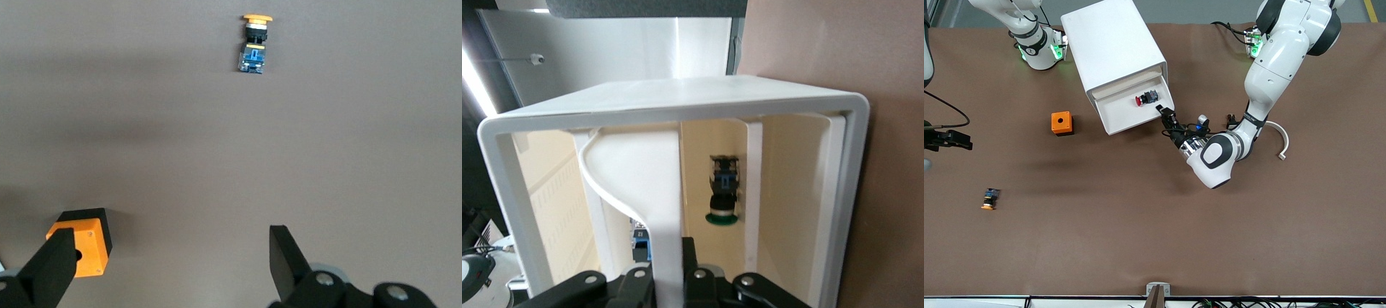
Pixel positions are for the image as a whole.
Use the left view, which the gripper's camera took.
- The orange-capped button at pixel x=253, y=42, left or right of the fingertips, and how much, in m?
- In the left-right direction, the orange-capped button at pixel x=253, y=42 is displaced from the claw by 0.093 metres right.
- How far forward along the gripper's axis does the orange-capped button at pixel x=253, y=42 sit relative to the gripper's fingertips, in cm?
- Moving straight along its axis, the tool tip reaches the level of the orange-capped button at pixel x=253, y=42 after 29.1 centimetres.
